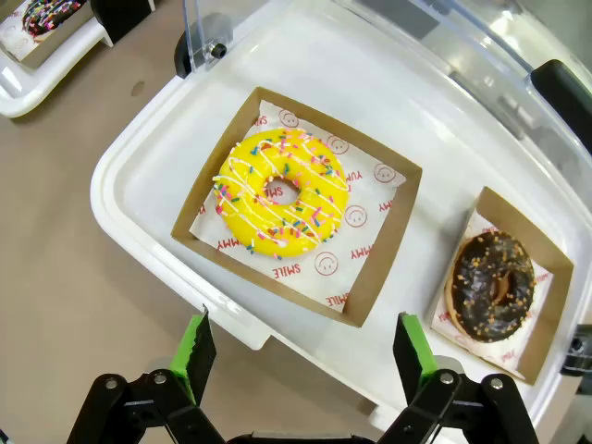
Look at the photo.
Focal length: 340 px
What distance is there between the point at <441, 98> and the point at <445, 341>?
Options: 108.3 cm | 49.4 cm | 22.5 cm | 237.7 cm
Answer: 22.5 cm
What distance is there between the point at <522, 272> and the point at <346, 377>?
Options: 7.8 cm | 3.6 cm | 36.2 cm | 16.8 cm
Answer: 16.8 cm
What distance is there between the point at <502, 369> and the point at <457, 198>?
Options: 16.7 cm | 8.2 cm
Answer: 16.7 cm
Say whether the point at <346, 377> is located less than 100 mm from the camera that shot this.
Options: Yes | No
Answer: No
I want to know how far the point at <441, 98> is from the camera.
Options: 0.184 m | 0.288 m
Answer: 0.288 m
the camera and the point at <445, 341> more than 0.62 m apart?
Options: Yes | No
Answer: No
